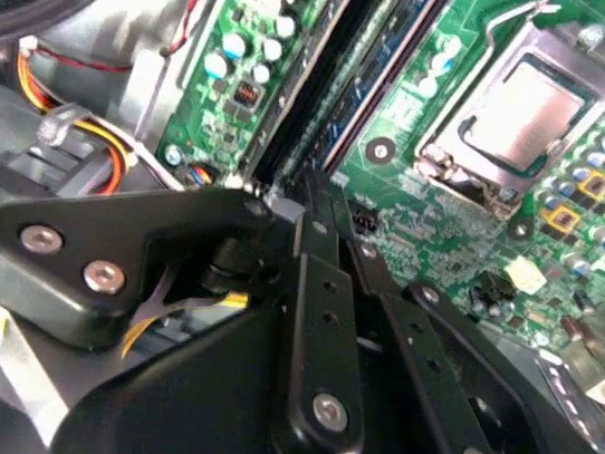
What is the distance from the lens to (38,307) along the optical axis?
0.07 meters

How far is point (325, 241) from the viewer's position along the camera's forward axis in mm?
121

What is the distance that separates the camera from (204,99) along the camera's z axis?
17.1 cm

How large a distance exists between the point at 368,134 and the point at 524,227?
83 millimetres

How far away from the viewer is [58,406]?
64 mm

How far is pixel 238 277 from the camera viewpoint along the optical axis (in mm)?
114

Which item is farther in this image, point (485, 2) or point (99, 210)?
point (485, 2)

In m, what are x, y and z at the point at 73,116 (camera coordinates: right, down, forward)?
(-0.080, -0.039, 0.151)

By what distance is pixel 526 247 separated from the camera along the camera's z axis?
0.674 ft

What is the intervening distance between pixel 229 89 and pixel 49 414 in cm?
13.0

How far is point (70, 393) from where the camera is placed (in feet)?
0.21

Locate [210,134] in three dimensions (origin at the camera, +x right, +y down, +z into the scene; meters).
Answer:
(-0.037, -0.038, 0.178)

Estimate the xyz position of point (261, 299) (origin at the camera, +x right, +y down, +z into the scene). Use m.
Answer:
(-0.011, 0.019, 0.114)

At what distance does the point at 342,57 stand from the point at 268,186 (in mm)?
57

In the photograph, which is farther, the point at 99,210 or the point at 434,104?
the point at 434,104

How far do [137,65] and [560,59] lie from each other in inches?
6.12

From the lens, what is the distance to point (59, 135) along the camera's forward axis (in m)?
0.14

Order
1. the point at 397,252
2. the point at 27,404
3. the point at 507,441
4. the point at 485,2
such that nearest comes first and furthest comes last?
the point at 27,404 < the point at 507,441 < the point at 485,2 < the point at 397,252

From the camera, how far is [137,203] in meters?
0.10

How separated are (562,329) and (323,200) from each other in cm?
16.3

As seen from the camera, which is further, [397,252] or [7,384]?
[397,252]

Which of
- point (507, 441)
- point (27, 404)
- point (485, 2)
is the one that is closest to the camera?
point (27, 404)
